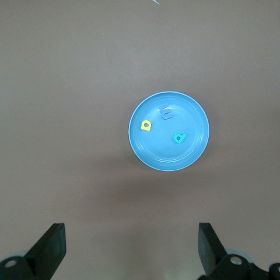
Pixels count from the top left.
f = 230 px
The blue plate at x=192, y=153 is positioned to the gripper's right.
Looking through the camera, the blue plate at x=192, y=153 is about fifty-seven centimetres away.
